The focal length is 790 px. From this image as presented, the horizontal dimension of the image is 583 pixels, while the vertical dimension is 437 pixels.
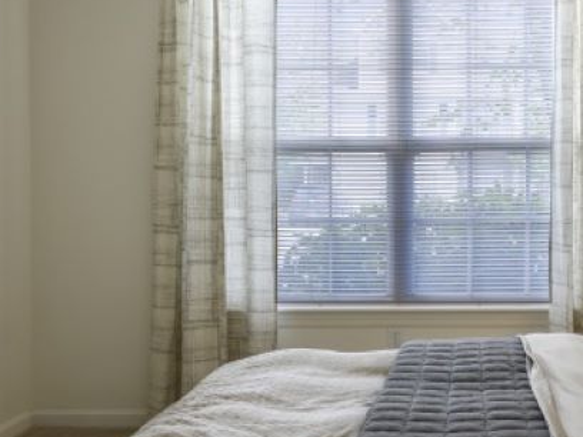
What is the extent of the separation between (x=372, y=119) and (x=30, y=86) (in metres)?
1.66

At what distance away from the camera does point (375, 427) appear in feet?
5.03

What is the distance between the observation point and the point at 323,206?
389 centimetres

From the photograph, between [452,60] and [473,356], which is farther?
[452,60]

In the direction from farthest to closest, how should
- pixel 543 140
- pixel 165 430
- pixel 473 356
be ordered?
pixel 543 140 → pixel 473 356 → pixel 165 430

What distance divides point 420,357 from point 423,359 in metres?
0.02

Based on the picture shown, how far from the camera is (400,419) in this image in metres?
1.58

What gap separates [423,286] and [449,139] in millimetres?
735

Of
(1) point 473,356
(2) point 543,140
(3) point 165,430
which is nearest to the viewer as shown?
(3) point 165,430

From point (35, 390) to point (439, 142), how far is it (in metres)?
2.31

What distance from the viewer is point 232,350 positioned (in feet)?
12.5

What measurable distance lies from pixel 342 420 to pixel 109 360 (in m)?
2.51

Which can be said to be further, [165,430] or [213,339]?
[213,339]

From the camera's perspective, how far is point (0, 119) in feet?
12.5

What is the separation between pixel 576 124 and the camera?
3.51 m

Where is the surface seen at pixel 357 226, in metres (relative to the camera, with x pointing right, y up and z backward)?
(0.34, -0.04, -3.87)

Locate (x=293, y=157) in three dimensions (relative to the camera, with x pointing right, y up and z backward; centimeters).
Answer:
(2, 30, -390)

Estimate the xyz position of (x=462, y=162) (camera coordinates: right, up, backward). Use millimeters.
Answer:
(843, 277, -3773)

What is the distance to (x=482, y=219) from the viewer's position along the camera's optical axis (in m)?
3.78

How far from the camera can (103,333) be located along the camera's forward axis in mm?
3987

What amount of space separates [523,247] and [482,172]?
0.42 m

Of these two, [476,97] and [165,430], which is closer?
[165,430]

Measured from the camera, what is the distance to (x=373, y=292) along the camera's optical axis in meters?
3.86
